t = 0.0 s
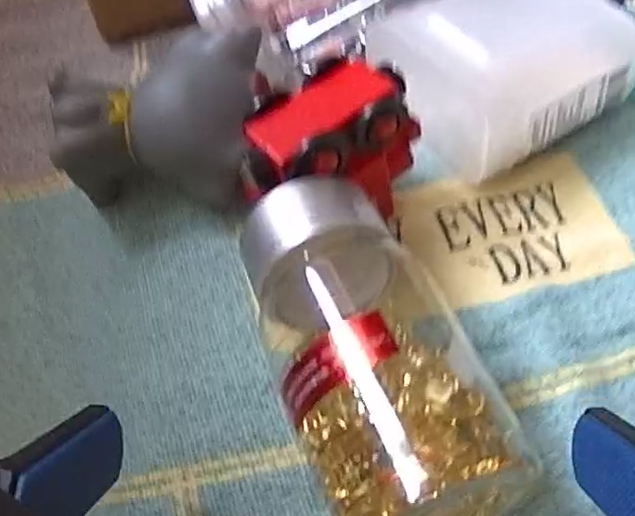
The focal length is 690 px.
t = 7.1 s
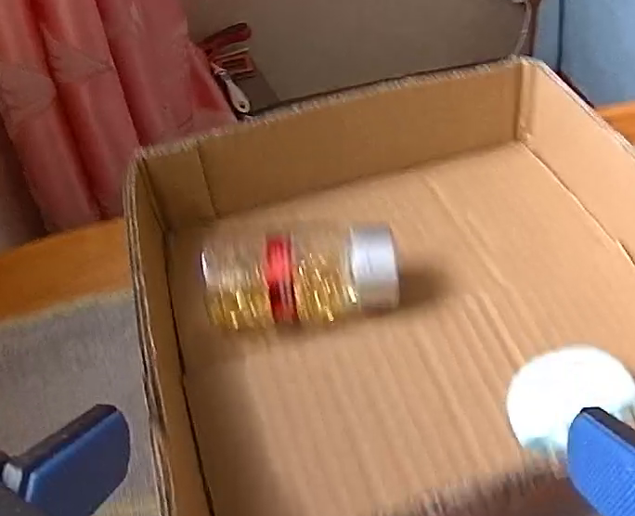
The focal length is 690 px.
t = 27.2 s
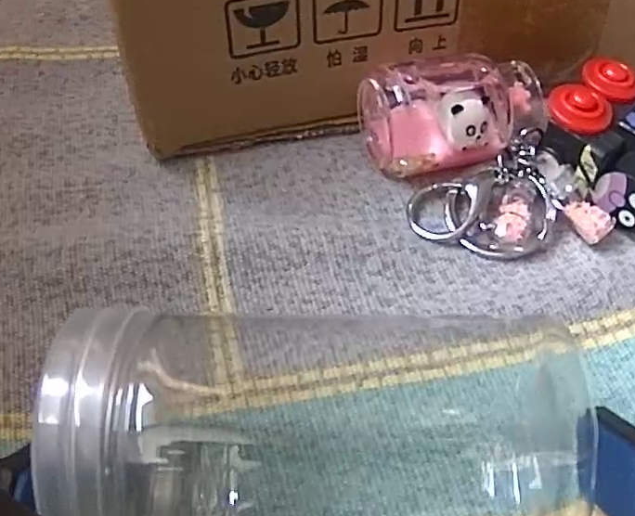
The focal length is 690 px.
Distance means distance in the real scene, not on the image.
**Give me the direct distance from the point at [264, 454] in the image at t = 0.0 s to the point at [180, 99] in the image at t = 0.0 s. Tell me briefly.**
My estimate is 11.0 centimeters.

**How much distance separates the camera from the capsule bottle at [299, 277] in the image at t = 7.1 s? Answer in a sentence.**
The camera is 32.5 centimeters from the capsule bottle at [299, 277] in the image at t = 7.1 s.

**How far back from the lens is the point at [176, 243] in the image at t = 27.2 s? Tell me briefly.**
That's 18.7 centimeters.

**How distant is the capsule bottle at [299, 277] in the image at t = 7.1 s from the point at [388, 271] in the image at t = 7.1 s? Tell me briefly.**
4.2 centimeters or so.

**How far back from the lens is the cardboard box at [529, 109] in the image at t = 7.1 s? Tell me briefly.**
42.0 centimeters or so.

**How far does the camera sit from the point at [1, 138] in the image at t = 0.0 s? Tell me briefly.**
I'd say 26.7 centimeters.

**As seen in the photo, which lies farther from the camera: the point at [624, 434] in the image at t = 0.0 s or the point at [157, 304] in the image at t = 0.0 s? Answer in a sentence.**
The farther one is the point at [157, 304] in the image at t = 0.0 s.

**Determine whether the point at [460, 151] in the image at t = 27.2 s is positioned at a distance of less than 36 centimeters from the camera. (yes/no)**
Yes.

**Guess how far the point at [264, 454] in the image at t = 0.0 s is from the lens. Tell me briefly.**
Somewhere near 17.6 centimeters.

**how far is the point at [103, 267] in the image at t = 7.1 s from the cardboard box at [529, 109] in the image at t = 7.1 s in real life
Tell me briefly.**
About 28.5 centimeters.

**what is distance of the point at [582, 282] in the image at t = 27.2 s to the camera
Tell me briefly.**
Maybe 17.6 centimeters.

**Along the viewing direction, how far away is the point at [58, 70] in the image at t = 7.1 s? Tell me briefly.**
That's 58.7 centimeters.

